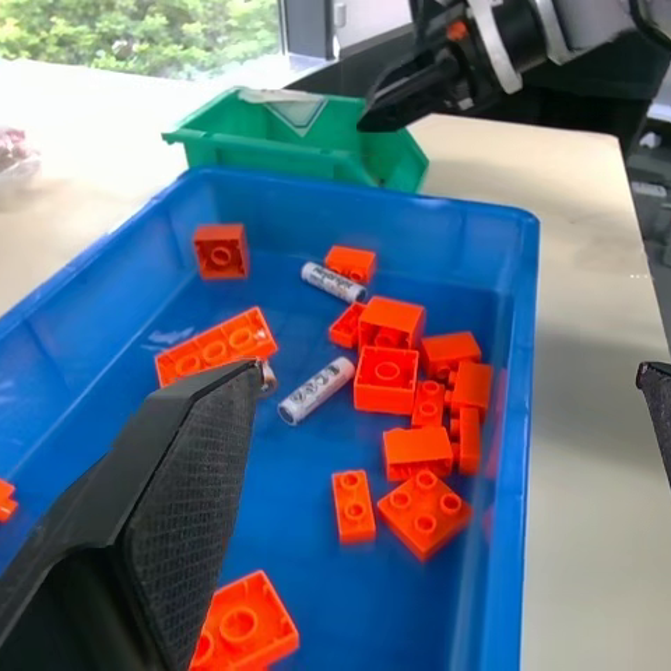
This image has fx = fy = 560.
**If you traced a finger across the picture starting from its left side, would it hit the orange block at <424, 513> after the battery at <312, 394>?**
yes

**Viewed from the camera, which direction does the battery at <312, 394> move if it trades places with the orange block at <424, 513>: left or right?**
right

